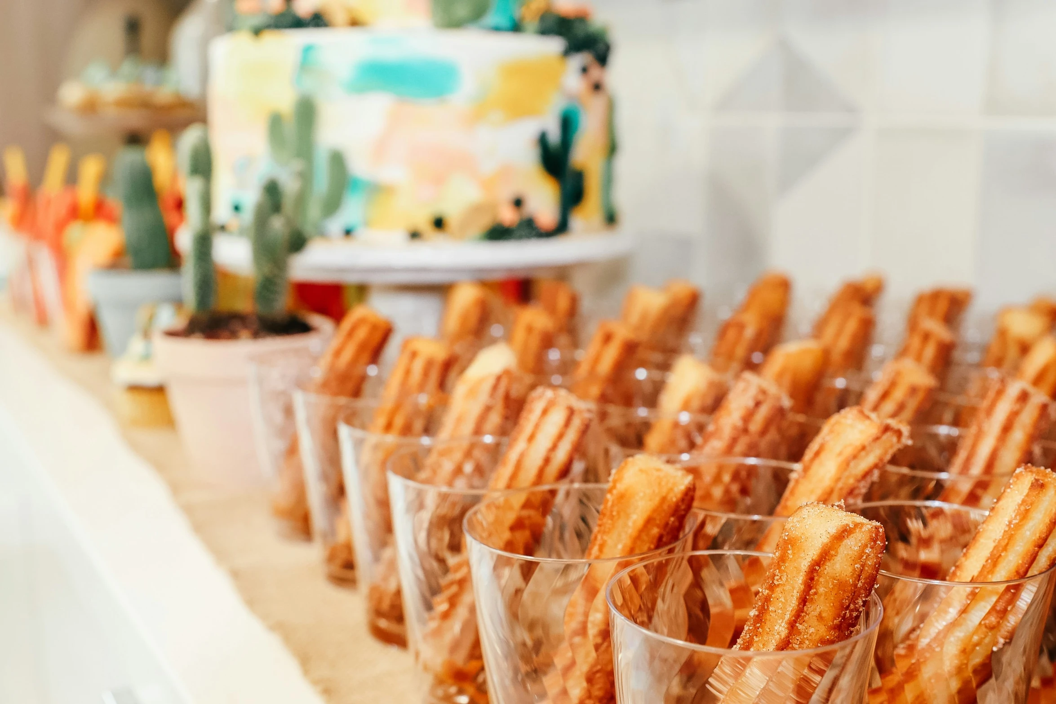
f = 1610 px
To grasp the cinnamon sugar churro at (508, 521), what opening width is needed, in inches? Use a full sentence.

The true width of the cinnamon sugar churro at (508, 521) is 0.8 in.

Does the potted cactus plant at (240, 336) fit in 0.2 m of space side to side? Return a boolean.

true

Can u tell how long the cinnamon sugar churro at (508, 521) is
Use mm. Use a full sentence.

Lengthwise, the cinnamon sugar churro at (508, 521) comes in at around 115 mm.

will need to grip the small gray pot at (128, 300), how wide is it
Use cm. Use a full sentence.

To grasp the small gray pot at (128, 300), the gripper must open about 6.5 cm.

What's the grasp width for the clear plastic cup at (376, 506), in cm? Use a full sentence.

From the image, the width of the clear plastic cup at (376, 506) is estimated at 6.3 cm.

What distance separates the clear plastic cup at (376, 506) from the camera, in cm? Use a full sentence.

Along the camera's viewing axis, the clear plastic cup at (376, 506) is 65.0 cm out.

